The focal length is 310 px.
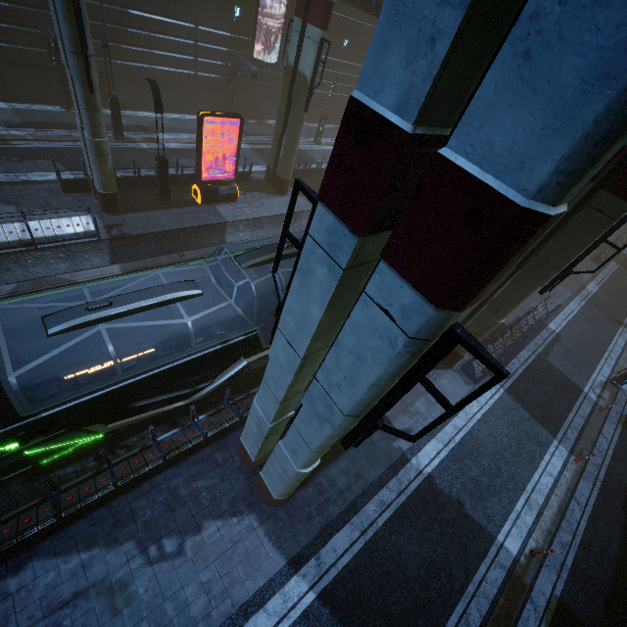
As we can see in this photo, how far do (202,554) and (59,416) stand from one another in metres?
5.09

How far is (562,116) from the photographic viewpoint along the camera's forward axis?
1958 millimetres

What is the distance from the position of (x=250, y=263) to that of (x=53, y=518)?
7.81m

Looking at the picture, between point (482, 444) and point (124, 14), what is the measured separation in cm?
3208

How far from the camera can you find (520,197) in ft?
7.37

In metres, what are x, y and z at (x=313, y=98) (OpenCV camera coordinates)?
(-0.05, -22.21, 32.38)

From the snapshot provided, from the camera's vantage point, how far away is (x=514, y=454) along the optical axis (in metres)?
13.4

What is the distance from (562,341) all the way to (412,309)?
22732mm

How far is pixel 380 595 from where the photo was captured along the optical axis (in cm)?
886

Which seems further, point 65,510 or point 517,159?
point 65,510

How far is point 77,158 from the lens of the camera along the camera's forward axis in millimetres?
18172

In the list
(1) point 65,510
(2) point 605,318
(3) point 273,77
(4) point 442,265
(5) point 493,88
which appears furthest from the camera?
(3) point 273,77

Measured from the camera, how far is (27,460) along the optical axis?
26.6ft

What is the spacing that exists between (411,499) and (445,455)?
2482mm

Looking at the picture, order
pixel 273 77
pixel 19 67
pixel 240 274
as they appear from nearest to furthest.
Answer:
pixel 240 274
pixel 19 67
pixel 273 77

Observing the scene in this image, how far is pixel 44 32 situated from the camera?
17828 millimetres

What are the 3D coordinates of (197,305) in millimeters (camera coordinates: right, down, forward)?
(-3674, -264, 9922)

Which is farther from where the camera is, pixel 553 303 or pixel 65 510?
pixel 553 303

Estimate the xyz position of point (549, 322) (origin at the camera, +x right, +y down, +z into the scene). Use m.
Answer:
(15.96, 0.63, 21.23)

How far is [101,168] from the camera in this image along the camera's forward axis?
14.2m

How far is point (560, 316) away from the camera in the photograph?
2222 centimetres

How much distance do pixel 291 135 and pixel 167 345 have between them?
16.1 metres
